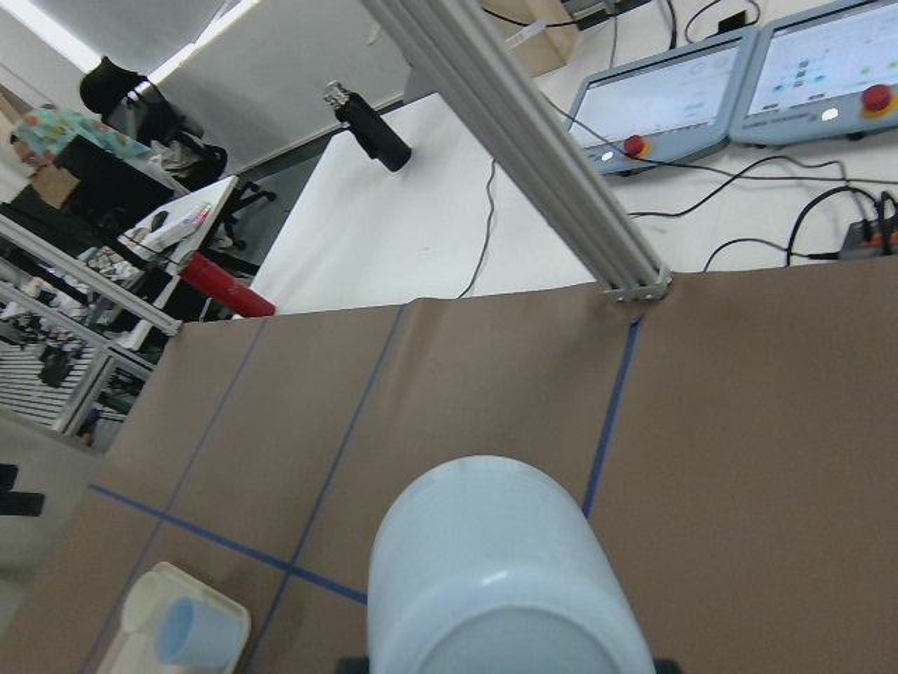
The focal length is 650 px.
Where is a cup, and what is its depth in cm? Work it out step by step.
Position in the image: (198, 635)
Endpoints: (159, 628), (240, 637)
Span in pixels = sqrt((240 - 159)**2 + (637 - 628)**2) = 81 px
Actual span ~ 9.8 cm
Distance from the camera = focal length * actual span / span in pixels = 650 * 9.8 / 81 = 78.6 cm
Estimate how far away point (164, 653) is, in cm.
77.1
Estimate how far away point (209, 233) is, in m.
2.21
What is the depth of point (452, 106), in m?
0.53
